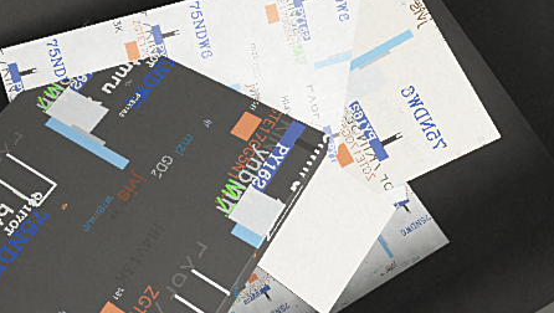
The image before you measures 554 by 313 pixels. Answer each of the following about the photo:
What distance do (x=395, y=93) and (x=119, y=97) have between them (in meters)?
0.222

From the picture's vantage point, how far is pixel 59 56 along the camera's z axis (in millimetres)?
469

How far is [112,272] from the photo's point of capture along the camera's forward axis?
39.9 centimetres

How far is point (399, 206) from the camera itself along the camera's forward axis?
60.1 centimetres

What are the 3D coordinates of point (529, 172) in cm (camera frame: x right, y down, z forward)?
(25.2, 1.4, 68.2)

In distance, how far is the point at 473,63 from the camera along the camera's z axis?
0.693 meters

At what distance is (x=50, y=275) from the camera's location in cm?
39.7

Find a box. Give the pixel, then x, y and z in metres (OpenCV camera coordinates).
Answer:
[108, 226], at (-0.114, 0.047, 0.414)

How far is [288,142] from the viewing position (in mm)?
450

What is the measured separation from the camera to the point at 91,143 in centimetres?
44.6

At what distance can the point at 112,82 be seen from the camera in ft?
1.552

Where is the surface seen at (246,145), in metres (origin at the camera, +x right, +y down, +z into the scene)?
(-0.022, -0.008, 0.447)
